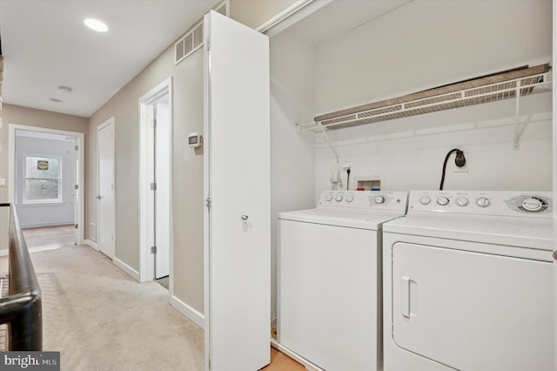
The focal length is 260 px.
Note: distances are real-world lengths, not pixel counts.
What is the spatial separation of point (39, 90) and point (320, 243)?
4.45 m

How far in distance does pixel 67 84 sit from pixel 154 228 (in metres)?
2.33

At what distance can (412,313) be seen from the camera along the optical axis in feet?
3.96

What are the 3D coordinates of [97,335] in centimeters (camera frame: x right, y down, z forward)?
(-133, 111, 194)

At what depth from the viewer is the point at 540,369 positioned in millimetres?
957

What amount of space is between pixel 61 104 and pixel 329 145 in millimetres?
4567

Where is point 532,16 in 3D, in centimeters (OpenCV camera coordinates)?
(139, -92, 144)

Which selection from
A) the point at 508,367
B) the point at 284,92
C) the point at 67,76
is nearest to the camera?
the point at 508,367

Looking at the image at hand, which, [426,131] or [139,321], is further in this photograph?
[139,321]

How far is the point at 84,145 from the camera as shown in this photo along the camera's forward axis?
498 centimetres

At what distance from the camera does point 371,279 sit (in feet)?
4.35

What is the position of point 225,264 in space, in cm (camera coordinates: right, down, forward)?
(-29, 43, 145)

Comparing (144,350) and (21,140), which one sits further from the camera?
(21,140)

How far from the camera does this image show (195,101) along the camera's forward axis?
7.16 ft

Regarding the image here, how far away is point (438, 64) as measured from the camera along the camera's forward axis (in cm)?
178

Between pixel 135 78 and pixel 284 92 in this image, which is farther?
pixel 135 78

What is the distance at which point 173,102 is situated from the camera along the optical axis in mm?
2473

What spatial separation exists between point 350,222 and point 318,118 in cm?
112

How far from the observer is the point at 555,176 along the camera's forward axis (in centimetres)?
83

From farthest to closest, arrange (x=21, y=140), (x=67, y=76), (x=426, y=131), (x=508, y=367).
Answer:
(x=21, y=140), (x=67, y=76), (x=426, y=131), (x=508, y=367)

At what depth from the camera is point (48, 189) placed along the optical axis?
7184 mm

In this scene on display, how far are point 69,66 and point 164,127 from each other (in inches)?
47.6

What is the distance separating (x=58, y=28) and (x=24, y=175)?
6.49 metres
